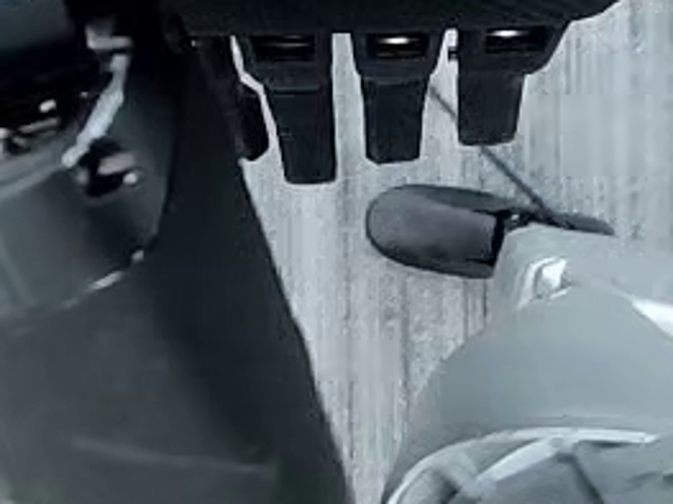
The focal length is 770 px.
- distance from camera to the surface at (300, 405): 0.08 metres
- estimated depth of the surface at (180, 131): 0.06 metres
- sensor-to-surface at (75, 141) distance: 0.06 metres
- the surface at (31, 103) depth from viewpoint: 0.06 metres
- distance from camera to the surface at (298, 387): 0.08 metres
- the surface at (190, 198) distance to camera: 0.06 metres
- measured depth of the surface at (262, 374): 0.07 metres
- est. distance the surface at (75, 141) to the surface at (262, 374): 0.03 metres
